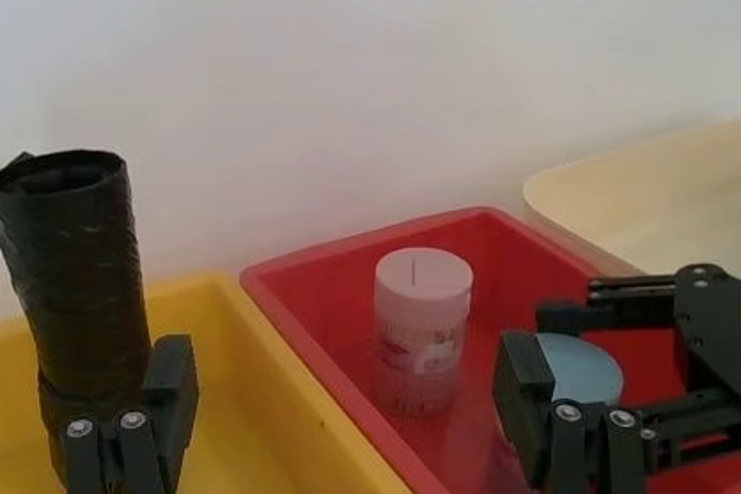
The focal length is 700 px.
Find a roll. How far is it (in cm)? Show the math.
Location: (71, 271)
Edges: (28, 322), (142, 292)
Size in the image = √((142 - 28)² + (322 - 292)²) = 118 px
Actual size ≈ 4.4 cm
Distance from the camera = focal length · actual size / size in the image = 700 · 4.4 / 118 = 26.1 cm
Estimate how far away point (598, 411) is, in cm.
15.0
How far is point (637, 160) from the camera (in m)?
0.559
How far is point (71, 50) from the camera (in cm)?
33.3
